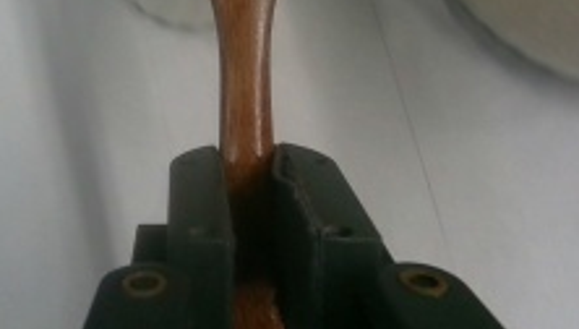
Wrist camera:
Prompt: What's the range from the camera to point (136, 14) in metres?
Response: Around 0.203 metres.

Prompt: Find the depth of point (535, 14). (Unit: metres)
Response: Around 0.203 metres.

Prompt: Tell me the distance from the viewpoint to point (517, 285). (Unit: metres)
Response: Around 0.223 metres.

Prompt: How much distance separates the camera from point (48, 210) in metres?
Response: Around 0.180 metres.

